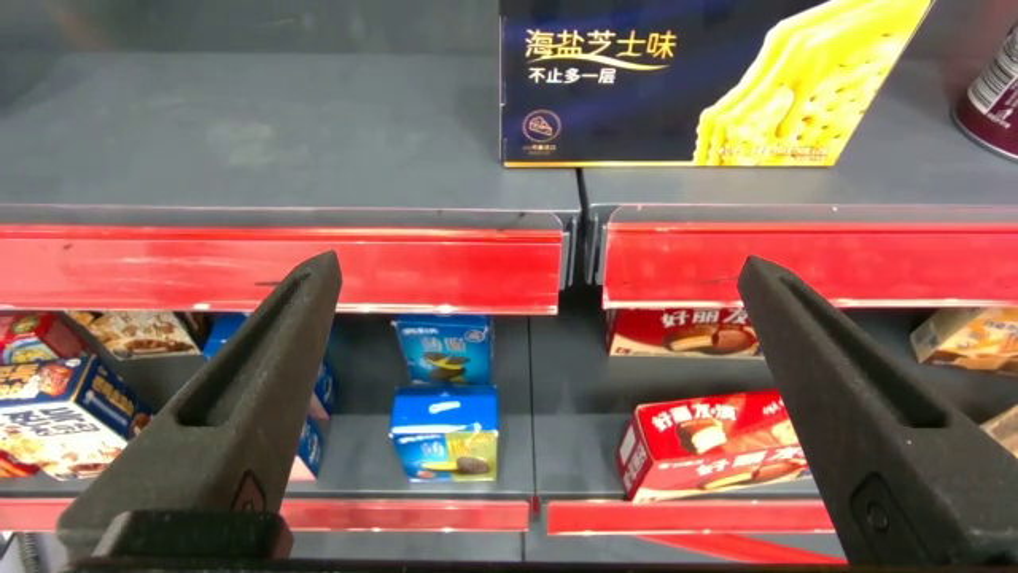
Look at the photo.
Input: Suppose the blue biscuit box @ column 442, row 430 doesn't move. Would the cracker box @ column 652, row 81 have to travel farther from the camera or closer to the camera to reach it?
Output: farther
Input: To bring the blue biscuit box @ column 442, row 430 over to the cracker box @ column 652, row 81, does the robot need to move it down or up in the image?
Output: up
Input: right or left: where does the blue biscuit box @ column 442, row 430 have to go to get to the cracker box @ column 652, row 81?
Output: right
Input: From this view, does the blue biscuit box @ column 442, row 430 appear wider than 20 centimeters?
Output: no
